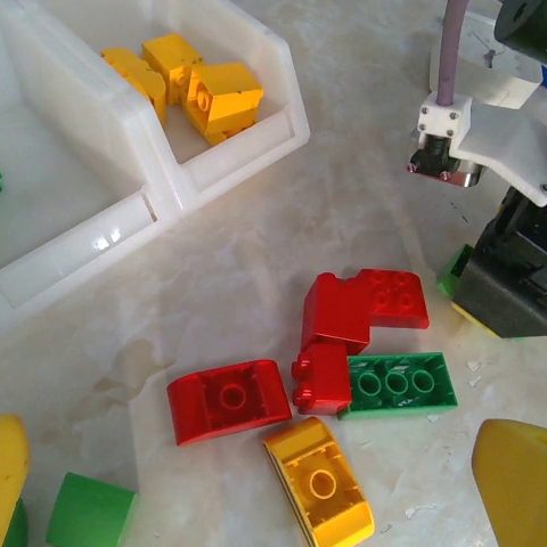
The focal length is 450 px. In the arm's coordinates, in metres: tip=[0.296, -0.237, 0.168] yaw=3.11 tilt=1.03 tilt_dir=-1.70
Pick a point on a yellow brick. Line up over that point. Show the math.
Yellow brick: at (321, 484)
Going straight down, the gripper lands at: (198, 508)
Gap right in the image ≈ 0.058 m
Gap up in the image ≈ 0.010 m
Image right, in the arm's axes = (cos(yaw), sin(yaw)) = (cos(3.11), sin(3.11)) = (-1.000, 0.032)
Image up, in the arm's axes = (-sin(yaw), cos(yaw)) = (-0.032, -1.000)
Move = gap right × image right + gap up × image up = 0.058 × (-1.000, 0.032) + 0.010 × (-0.032, -1.000) = (-0.058, -0.008) m
Goal = tip + move = (0.296, -0.237) + (-0.058, -0.008) = (0.238, -0.245) m
Length of the move = √((-0.058)² + (-0.008)²) = 0.059 m
Already lined up (within 0.02 m)? 0.059 ≥ 0.02, so no
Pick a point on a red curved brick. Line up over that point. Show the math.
Red curved brick: at (229, 398)
Going straight down, the gripper lands at: (198, 508)
Gap right in the image ≈ 0.011 m
Gap up in the image ≈ 0.049 m
Image right, in the arm's axes = (cos(yaw), sin(yaw)) = (cos(3.11), sin(3.11)) = (-1.000, 0.032)
Image up, in the arm's axes = (-sin(yaw), cos(yaw)) = (-0.032, -1.000)
Move = gap right × image right + gap up × image up = 0.011 × (-1.000, 0.032) + 0.049 × (-0.032, -1.000) = (-0.013, -0.049) m
Goal = tip + move = (0.296, -0.237) + (-0.013, -0.049) = (0.283, -0.286) m
Length of the move = √((-0.013)² + (-0.049)²) = 0.051 m
Already lined up (within 0.02 m)? 0.051 ≥ 0.02, so no
